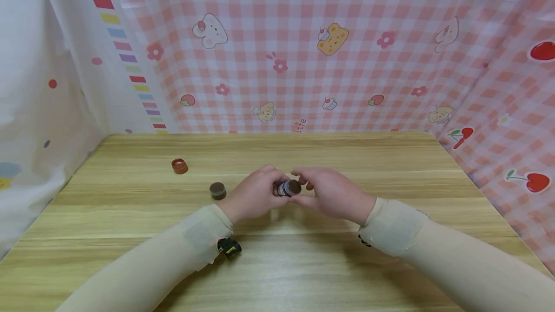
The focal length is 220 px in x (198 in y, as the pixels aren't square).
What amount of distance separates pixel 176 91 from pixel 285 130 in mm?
320

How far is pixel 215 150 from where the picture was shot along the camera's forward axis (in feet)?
2.05

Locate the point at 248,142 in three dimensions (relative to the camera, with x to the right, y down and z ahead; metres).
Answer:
(-0.092, -0.044, 0.647)

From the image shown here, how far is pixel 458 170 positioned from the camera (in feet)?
1.86

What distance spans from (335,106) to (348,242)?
388mm

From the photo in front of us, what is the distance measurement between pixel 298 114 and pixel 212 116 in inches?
9.73

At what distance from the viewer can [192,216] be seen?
0.34 metres

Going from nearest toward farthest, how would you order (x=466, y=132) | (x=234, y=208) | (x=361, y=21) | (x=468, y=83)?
(x=234, y=208), (x=361, y=21), (x=468, y=83), (x=466, y=132)

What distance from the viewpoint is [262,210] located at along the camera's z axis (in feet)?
1.20

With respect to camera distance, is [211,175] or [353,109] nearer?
[211,175]

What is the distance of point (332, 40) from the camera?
46.7cm

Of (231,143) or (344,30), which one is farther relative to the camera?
(231,143)

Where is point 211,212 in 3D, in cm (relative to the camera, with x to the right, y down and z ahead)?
(-10.7, 9.9, 34.0)

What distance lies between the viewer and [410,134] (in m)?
0.68

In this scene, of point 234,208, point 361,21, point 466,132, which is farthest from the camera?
point 466,132

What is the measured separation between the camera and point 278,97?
57.9cm

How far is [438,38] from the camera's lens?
17.95 inches

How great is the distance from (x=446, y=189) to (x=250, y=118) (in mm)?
547

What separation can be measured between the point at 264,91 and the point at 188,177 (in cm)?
31.2

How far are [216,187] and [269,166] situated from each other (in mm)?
142

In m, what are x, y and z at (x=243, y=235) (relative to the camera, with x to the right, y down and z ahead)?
(-0.073, 0.180, 0.442)

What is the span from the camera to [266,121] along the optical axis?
642 mm

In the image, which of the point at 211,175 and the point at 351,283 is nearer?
the point at 351,283
